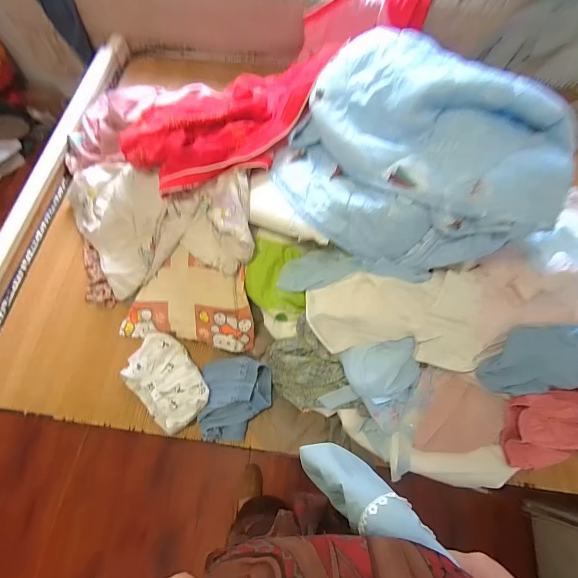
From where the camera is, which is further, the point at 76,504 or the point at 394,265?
the point at 76,504

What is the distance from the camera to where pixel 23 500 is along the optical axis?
1.115 metres

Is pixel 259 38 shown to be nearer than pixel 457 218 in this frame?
No

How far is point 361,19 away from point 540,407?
4.567 ft

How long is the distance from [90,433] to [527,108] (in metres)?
1.598

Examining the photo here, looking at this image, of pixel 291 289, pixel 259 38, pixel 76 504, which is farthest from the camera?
pixel 259 38

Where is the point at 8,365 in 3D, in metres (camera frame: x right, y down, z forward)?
(-0.787, 0.218, 0.911)

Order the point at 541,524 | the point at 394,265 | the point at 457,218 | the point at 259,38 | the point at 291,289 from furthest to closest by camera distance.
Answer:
the point at 259,38, the point at 541,524, the point at 291,289, the point at 394,265, the point at 457,218

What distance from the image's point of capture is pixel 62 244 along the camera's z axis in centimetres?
105.6

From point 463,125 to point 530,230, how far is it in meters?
0.242

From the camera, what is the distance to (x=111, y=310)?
3.185 feet

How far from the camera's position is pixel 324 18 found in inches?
49.26

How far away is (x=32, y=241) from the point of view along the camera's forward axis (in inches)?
41.91

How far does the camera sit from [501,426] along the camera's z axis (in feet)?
2.514

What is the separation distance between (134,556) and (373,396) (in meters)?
1.055

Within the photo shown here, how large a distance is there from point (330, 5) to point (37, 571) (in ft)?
7.397

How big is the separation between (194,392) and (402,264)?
0.605 metres

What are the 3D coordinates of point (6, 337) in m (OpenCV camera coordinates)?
(-0.818, 0.144, 0.942)

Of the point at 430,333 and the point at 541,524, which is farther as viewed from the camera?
the point at 541,524

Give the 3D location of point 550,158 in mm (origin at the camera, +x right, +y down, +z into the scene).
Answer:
(490, -242, 601)

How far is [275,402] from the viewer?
0.863 metres

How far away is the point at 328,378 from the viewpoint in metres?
0.804

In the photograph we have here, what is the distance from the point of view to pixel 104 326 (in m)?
0.956
